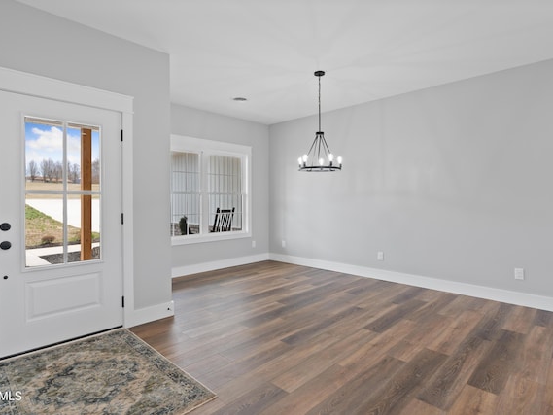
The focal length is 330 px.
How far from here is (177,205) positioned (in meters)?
5.77

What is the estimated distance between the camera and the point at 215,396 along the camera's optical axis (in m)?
2.17

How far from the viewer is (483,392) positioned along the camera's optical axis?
2191 millimetres

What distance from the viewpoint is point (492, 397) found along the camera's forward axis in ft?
7.01

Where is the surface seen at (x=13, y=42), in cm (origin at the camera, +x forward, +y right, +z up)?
(274, -219, 137)

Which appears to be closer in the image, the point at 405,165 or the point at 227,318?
the point at 227,318

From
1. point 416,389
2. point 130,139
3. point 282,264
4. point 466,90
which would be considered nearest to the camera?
point 416,389

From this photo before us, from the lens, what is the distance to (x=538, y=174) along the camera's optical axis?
3.83 meters

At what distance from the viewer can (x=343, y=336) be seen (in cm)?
310

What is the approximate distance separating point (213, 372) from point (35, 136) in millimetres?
2503

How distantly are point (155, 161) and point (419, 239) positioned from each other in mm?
3839

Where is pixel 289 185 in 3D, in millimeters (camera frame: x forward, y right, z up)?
(6711, 265, 462)

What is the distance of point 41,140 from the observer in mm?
2897

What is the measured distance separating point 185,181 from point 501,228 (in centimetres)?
489

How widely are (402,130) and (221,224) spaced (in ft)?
12.0

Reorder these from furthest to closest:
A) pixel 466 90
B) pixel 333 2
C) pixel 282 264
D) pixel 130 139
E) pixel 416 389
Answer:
pixel 282 264 → pixel 466 90 → pixel 130 139 → pixel 333 2 → pixel 416 389

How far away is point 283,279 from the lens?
17.4 feet

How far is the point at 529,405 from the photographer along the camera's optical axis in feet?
6.72

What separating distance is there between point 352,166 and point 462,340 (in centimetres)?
336

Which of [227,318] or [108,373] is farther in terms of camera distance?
[227,318]

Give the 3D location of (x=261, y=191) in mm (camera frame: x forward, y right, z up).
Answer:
(6955, -307, 332)

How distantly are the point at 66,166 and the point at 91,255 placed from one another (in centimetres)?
86

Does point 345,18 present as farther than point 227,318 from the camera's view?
No
